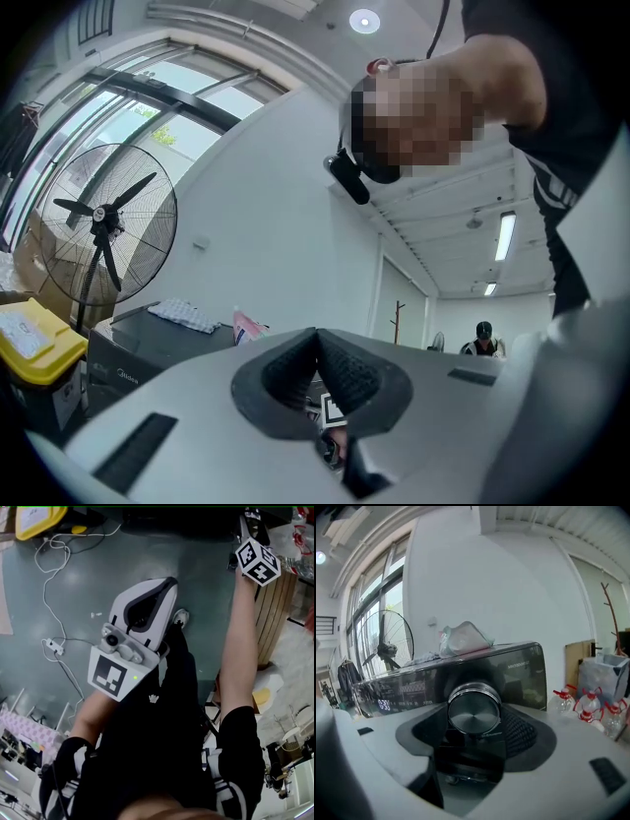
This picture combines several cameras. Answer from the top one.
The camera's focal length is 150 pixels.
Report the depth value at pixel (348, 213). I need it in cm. 188 cm
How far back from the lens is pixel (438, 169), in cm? 130 cm
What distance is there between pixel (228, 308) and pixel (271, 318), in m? 0.35 m
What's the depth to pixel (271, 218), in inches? 50 in
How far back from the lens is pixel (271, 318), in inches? 44 in
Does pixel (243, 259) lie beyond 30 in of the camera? yep
